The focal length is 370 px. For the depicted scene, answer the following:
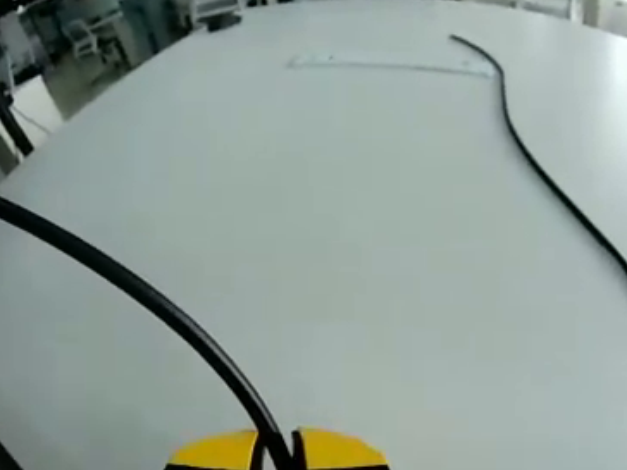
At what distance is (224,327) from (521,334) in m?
0.177

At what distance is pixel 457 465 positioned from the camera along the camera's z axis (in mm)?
137

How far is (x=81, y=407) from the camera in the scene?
17.8 centimetres

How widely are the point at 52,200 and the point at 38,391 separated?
10.90 inches

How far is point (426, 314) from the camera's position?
7.86 inches

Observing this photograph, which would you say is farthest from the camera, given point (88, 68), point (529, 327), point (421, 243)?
point (88, 68)

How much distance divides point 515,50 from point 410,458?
2.019 ft

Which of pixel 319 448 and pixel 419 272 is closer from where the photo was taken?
pixel 319 448

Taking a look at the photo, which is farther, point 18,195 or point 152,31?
point 152,31

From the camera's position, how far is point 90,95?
3148 millimetres

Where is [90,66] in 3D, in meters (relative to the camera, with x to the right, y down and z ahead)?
(-2.895, -2.349, 3.842)

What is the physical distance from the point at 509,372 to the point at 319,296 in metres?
0.121

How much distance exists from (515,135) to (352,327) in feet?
0.841

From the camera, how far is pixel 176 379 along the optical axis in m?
0.190

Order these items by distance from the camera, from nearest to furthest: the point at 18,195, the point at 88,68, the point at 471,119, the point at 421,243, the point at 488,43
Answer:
1. the point at 421,243
2. the point at 471,119
3. the point at 18,195
4. the point at 488,43
5. the point at 88,68

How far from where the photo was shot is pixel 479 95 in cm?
37.6

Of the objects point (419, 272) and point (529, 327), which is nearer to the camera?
point (529, 327)

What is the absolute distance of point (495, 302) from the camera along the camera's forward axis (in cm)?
19.6

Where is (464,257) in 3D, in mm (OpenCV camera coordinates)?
(98, 13, 223)

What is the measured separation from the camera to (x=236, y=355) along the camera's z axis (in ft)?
0.647

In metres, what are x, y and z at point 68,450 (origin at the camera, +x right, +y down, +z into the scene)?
(-0.147, 0.133, 0.157)

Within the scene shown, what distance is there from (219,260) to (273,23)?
2.513 feet

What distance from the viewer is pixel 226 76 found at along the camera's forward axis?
537 mm
